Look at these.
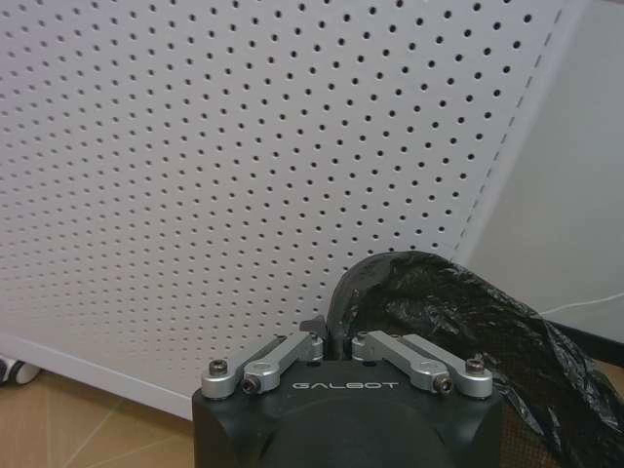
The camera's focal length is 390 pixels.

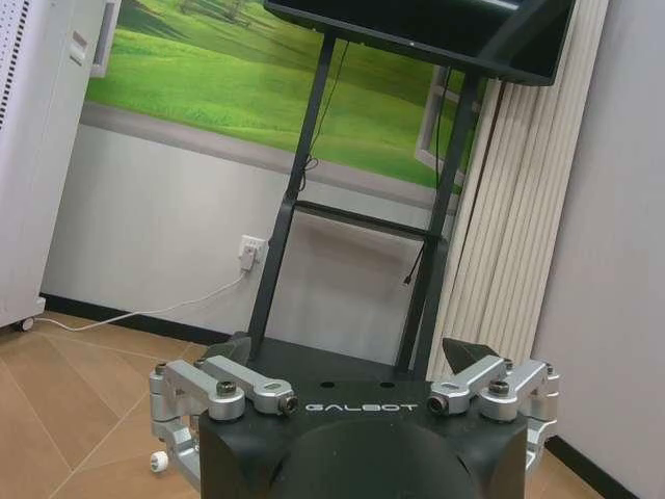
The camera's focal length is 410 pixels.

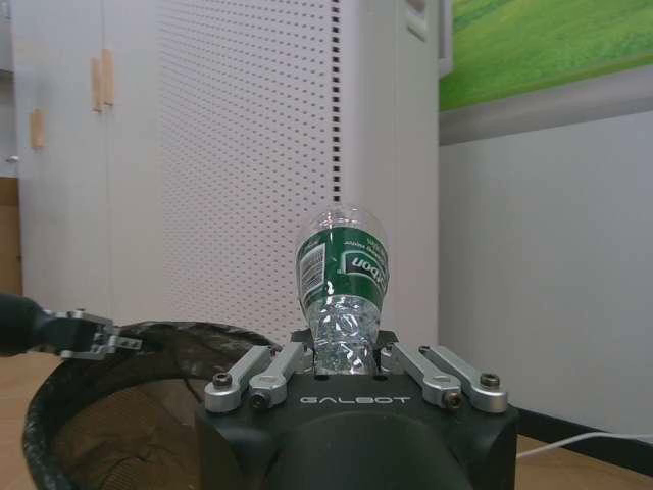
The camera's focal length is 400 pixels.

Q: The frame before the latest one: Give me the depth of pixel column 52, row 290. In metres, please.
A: 1.449 m
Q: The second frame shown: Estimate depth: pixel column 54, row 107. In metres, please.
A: 1.054 m
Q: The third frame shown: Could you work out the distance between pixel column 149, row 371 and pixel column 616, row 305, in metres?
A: 0.834 m
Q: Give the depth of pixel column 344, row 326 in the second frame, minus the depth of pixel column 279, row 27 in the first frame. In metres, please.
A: 1.227 m
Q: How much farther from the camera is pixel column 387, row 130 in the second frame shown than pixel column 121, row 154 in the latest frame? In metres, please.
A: 0.393 m
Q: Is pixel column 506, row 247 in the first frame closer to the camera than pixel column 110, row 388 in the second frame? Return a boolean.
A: True
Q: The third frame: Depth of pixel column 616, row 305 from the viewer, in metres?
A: 0.768 m
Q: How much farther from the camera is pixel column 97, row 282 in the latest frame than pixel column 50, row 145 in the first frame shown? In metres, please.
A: 0.883 m
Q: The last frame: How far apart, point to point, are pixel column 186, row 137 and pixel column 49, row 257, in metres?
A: 1.222 m
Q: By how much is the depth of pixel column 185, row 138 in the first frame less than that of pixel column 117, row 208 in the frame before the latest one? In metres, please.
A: 1.084 m
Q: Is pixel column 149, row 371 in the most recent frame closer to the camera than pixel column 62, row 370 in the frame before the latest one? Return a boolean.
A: True
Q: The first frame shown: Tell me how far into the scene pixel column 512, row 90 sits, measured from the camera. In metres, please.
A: 0.295 m
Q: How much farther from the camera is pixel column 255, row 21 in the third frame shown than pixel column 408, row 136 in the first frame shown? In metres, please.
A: 0.323 m
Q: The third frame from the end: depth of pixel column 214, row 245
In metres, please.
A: 0.404 m
